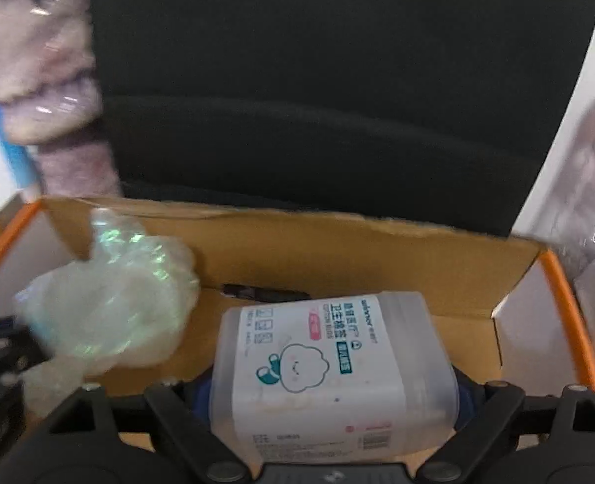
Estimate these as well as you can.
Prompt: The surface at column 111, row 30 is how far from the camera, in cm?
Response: 16.2 cm or so.

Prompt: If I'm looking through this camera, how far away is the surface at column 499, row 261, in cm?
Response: Around 18.6 cm.

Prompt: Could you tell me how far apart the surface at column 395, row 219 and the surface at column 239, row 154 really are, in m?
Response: Approximately 0.092 m.

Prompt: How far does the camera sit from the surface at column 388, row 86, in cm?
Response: It's about 15.0 cm away.

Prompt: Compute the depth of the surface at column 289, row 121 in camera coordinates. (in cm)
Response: The depth is 17.7 cm.

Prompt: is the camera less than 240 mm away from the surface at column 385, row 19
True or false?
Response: True

